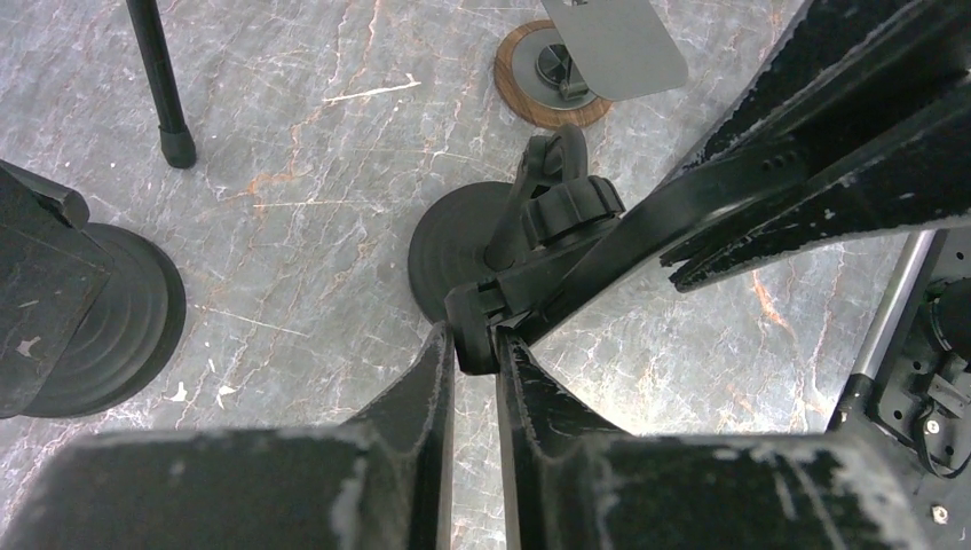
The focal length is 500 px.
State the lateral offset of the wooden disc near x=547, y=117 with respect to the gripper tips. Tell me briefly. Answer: Best guess: 4.3cm right.
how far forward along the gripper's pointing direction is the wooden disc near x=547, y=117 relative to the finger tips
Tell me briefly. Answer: Approximately 23.6cm.
